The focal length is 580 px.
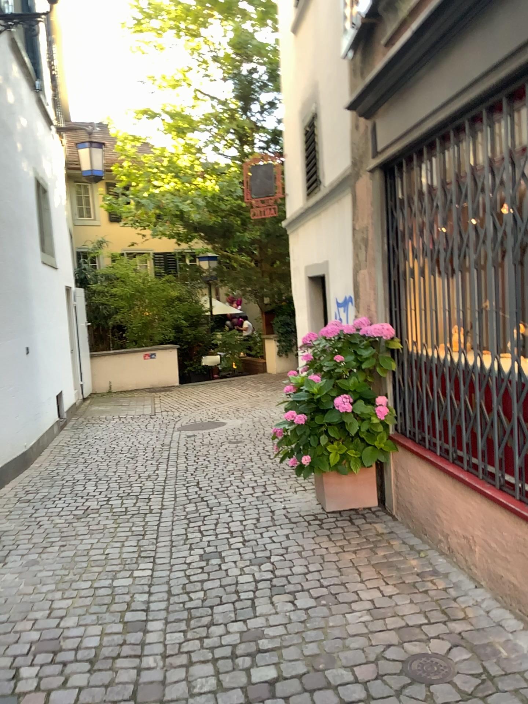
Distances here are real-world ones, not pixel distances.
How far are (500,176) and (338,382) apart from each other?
177 cm

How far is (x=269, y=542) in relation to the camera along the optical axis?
3.55 meters

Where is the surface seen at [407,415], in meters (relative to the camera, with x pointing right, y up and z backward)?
(0.89, -0.44, -3.60)

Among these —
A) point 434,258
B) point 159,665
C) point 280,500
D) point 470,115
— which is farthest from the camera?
point 280,500

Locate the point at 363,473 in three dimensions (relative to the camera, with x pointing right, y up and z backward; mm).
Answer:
(676, -868, -3941)

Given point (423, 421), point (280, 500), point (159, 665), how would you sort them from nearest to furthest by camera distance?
1. point (159, 665)
2. point (423, 421)
3. point (280, 500)

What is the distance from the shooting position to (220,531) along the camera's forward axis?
3.81m

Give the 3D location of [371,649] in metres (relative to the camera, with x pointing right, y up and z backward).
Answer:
(0.43, -1.20, -2.30)

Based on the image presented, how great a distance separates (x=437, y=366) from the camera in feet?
10.5

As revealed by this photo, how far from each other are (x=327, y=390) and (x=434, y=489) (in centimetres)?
95

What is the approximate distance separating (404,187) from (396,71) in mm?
651

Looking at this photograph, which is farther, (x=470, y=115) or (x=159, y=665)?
(x=470, y=115)

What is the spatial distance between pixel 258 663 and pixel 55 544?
77.4 inches

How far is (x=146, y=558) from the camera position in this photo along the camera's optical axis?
3445 mm

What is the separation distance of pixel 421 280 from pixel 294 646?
1986mm

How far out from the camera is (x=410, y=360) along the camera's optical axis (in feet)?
11.6

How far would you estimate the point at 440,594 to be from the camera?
8.81 feet

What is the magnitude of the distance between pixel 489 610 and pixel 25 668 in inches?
77.2

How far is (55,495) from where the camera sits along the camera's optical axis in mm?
4863

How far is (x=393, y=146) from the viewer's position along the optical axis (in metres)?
3.26

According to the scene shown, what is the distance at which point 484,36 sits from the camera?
2354mm

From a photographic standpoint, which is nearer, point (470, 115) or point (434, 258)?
point (470, 115)
